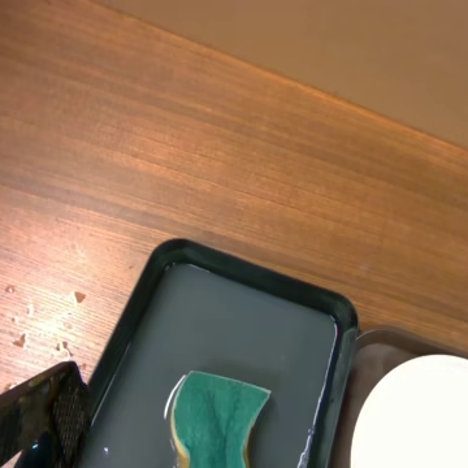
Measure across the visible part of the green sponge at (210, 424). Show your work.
Physical span ≈ 7.0 cm
Opposite edges: (166, 413), (250, 434)
Span in the image = √((250 − 166)² + (434 − 413)²) = 87 px
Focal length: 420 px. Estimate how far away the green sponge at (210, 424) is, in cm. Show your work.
Depth = focal length × physical span ÷ span in the image = 420 × 7.0 ÷ 87 = 33.8 cm
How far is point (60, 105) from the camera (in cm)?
44.9
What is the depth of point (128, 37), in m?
0.511
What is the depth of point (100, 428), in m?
0.322
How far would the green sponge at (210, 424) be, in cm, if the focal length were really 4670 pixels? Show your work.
Depth = focal length × physical span ÷ span in the image = 4670 × 7.0 ÷ 87 = 375.7 cm
